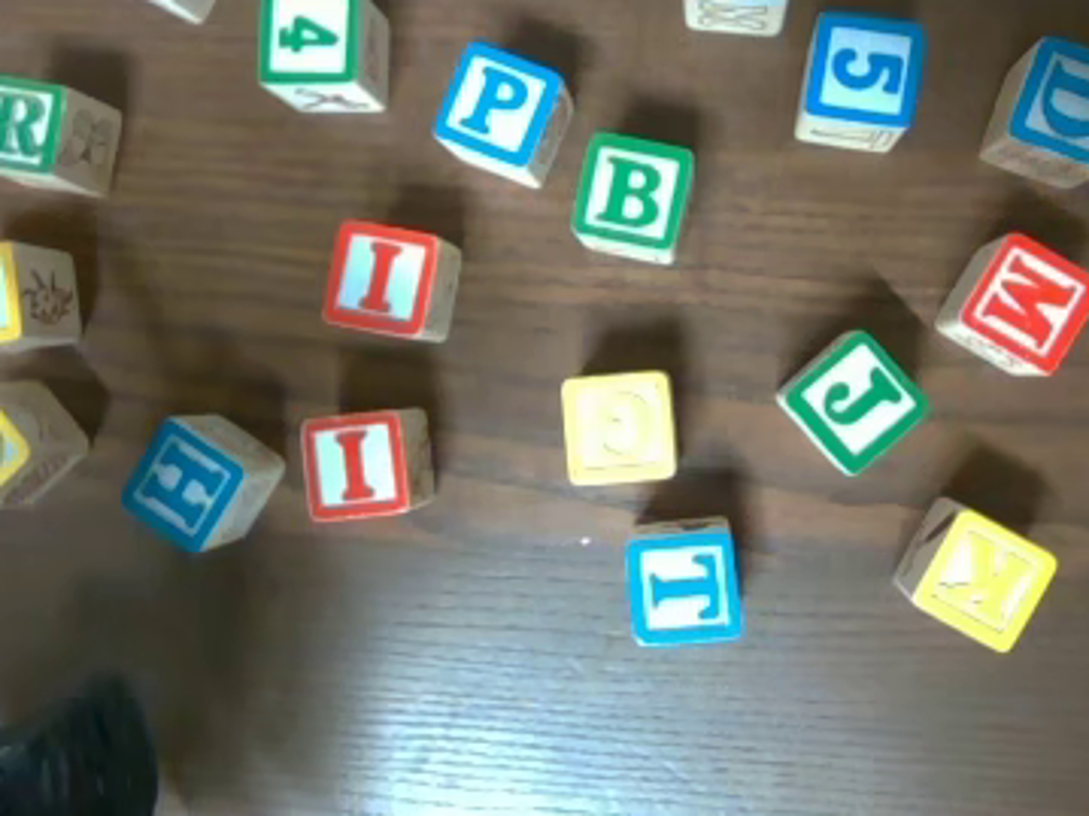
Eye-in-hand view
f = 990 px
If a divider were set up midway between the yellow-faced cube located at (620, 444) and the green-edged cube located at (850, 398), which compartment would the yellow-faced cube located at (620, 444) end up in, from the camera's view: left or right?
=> Left
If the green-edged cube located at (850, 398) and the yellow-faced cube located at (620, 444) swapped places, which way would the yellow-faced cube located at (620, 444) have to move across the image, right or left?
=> Right
